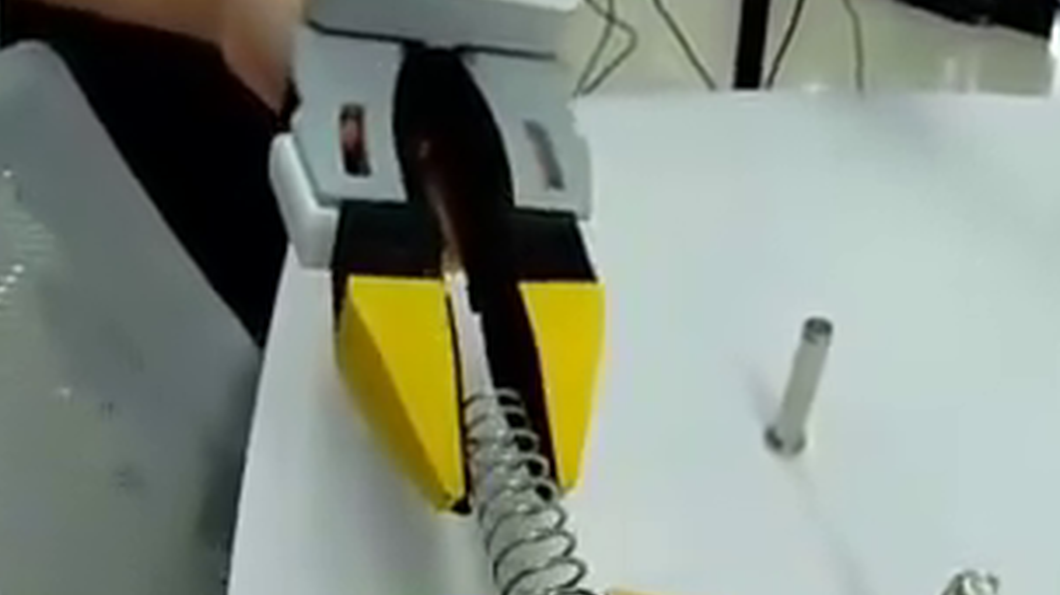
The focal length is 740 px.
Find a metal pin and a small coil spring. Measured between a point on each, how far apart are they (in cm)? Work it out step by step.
Metal pin: at (785, 432), depth ≈ 26.4 cm
Small coil spring: at (519, 509), depth ≈ 13.4 cm
Offset in the image plane ≈ 10.0 cm
Depth offset = 26.4 − 13.4 = 13.0 cm
Distance = √(offset in the image plane² + depth offset²) = √(10.0² + 13.0²) = 16.4 cm
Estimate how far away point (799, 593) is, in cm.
21.8
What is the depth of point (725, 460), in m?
0.27
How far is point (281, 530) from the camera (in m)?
0.24
